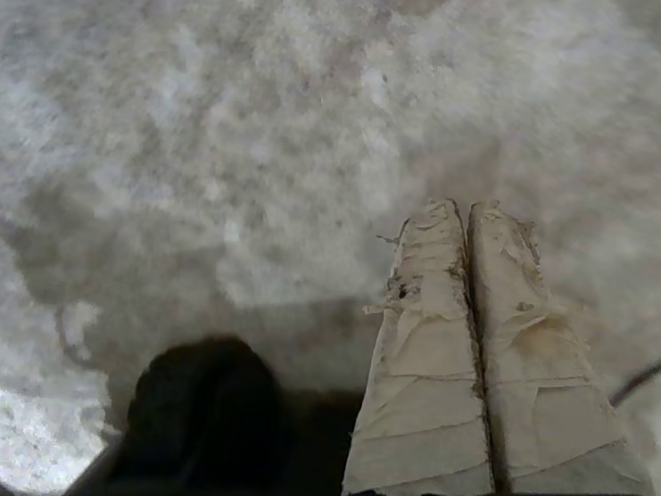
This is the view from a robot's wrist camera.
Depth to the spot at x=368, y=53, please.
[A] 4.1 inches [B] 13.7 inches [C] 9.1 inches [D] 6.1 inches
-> [B]
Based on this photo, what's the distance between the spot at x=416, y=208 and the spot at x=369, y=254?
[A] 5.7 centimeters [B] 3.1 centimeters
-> [A]
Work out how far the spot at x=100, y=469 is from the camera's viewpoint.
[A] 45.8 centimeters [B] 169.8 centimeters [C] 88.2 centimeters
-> [A]
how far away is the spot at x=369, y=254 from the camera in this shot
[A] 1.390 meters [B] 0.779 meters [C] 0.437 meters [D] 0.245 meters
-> [C]
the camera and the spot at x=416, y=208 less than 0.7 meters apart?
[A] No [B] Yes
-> [B]
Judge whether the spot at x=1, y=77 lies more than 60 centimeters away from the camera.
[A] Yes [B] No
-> [B]
